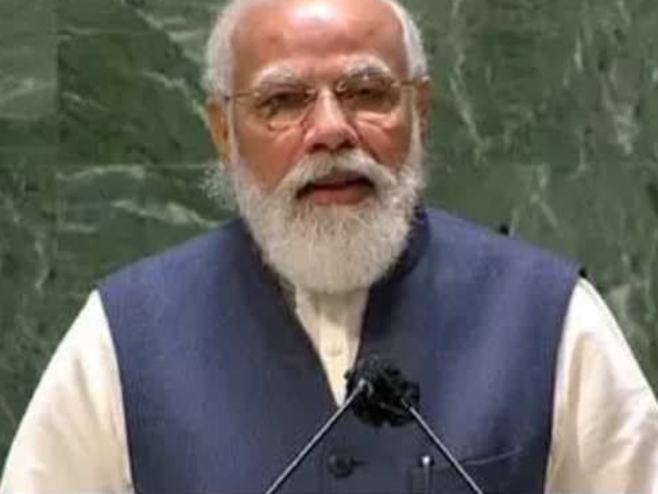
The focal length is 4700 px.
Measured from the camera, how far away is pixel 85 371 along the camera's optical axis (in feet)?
19.7

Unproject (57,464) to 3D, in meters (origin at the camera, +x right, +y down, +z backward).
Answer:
(-0.34, 0.27, -5.84)

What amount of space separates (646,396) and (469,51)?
9.64ft

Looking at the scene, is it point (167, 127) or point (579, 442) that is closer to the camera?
point (579, 442)

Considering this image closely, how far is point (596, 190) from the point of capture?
29.2 ft

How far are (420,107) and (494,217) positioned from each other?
2.81m

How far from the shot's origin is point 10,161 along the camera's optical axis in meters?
8.88

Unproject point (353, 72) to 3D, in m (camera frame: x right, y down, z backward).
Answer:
(0.03, -0.22, -5.85)

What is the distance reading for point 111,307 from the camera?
20.1 feet

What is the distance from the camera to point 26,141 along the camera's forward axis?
888 cm

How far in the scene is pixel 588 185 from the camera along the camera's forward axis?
8.91m

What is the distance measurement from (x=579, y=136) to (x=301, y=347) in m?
2.93

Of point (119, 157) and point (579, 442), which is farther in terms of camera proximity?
point (119, 157)

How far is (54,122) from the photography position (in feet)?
29.1

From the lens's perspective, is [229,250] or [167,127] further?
[167,127]

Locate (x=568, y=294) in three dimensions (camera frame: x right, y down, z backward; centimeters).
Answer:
(31, 6, -610)

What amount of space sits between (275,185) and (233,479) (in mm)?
421

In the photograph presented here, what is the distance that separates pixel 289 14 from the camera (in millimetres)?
5959

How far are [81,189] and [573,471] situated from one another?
3.09 meters

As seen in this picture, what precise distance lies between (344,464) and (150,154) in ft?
10.5

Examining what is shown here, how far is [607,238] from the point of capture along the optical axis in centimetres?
892
